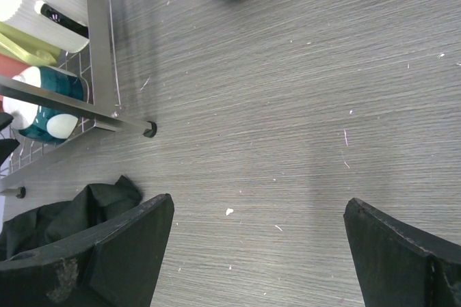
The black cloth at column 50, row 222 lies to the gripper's left.
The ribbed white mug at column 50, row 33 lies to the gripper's left.
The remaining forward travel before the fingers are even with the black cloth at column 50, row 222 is 13.0 centimetres.
